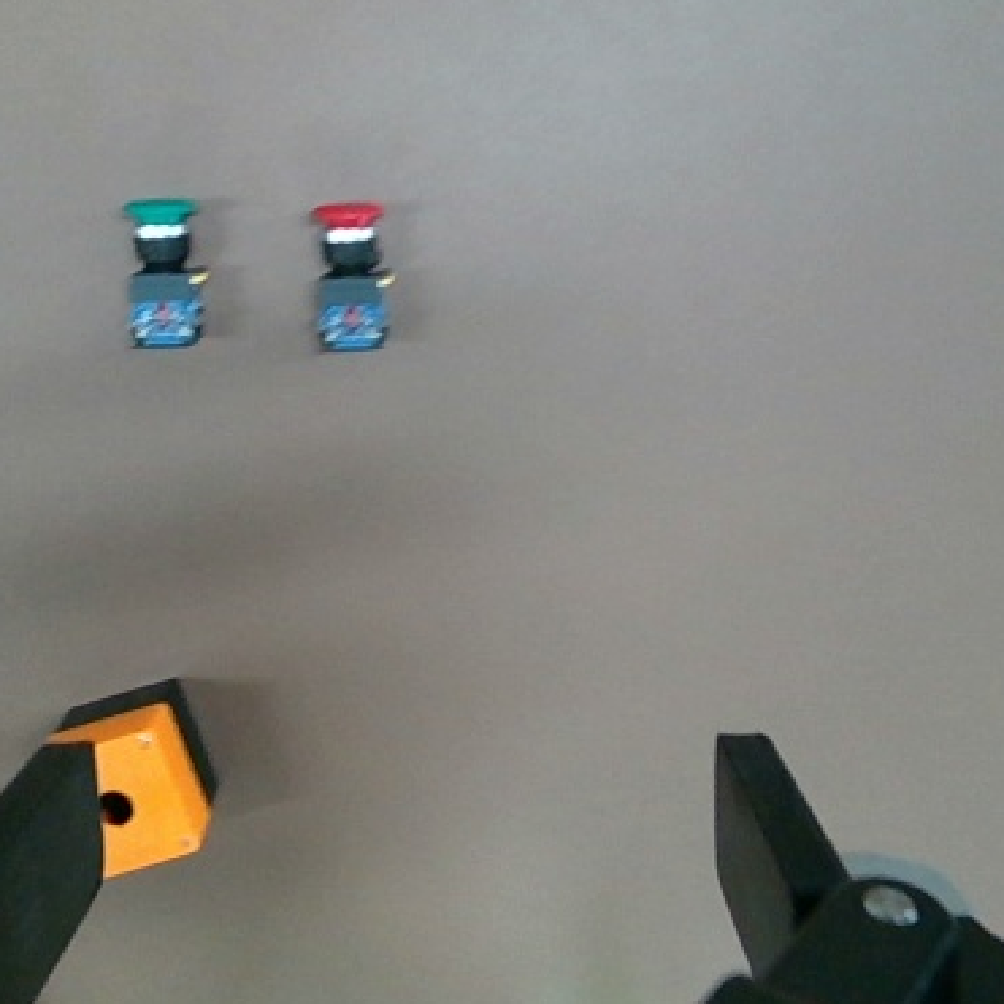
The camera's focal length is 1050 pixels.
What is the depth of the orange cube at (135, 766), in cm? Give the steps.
Actual span ≈ 10.0 cm
Edge pixels: (108, 698), (173, 859)
Span in the image = √((173 − 108)² + (859 − 698)²) = 174 px
Distance from the camera = focal length × actual span ÷ span in the image = 1050 × 10.0 ÷ 174 = 60.3 cm
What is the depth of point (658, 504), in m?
0.626
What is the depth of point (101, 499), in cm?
60.9
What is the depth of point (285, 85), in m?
0.570
